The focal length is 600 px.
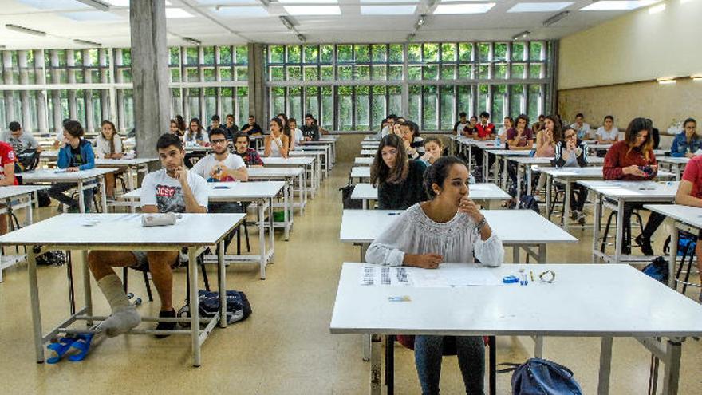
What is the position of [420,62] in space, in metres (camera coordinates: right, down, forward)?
(1.94, -3.74, 16.53)

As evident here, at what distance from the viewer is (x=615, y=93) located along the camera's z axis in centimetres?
1244

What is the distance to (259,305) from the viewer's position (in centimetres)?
455

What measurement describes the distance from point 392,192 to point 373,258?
5.55ft

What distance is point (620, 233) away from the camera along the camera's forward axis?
209 inches

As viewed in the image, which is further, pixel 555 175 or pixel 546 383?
pixel 555 175

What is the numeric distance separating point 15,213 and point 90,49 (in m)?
9.69

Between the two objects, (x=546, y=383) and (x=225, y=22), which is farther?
(x=225, y=22)

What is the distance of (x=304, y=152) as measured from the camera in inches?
428

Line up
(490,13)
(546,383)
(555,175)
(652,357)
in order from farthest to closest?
(490,13) > (555,175) > (652,357) > (546,383)

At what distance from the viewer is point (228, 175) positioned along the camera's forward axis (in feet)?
19.9

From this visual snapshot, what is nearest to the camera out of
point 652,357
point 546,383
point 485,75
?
point 546,383

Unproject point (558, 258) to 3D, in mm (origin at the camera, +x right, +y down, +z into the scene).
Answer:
(2057, 603, 5926)

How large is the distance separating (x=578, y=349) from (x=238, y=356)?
208 cm

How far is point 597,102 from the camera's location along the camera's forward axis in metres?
13.4

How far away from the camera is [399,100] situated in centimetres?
1672

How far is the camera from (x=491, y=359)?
107 inches

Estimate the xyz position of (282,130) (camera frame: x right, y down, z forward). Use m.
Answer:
(-1.08, -1.07, 9.48)

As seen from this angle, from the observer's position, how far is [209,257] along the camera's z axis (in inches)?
220

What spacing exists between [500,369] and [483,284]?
1067 millimetres

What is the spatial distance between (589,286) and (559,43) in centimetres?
1478

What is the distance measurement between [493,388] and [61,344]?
2568 millimetres
